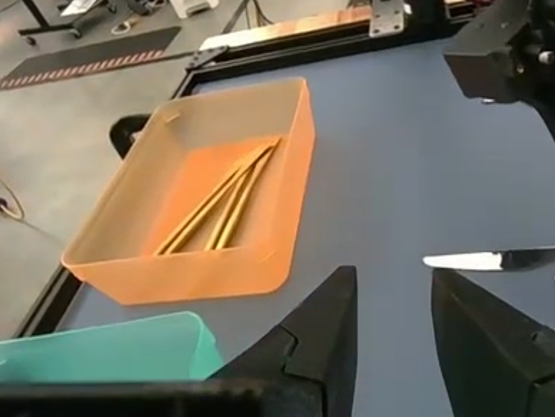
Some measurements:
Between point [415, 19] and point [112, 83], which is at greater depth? point [112, 83]
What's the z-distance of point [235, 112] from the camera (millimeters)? 553
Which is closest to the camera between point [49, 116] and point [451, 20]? point [451, 20]
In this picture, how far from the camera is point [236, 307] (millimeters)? 396
